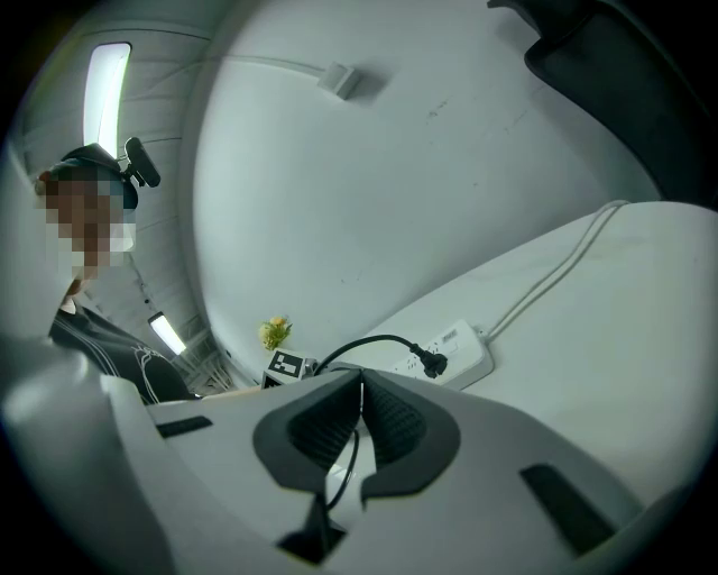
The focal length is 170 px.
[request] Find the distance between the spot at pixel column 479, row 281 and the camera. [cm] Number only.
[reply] 31.4
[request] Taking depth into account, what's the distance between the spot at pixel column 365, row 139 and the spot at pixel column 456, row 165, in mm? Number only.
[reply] 243
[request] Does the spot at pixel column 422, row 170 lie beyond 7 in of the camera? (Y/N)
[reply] Y
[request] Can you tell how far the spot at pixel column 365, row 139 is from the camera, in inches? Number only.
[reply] 14.5
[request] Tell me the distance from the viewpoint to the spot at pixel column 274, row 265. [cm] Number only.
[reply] 75.5
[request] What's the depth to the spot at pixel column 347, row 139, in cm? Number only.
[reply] 38.4
